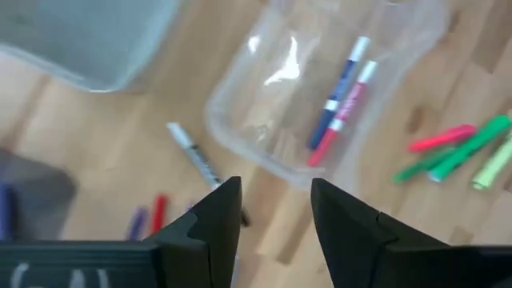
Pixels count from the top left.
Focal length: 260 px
Going to the blue marker at column 362, row 45 and then back again, does the gripper move rightward first, in the camera's view?
yes

Is a leftward move in the image the correct choice for getting from the blue marker at column 362, row 45 to the yellow marker at column 484, row 179?
no

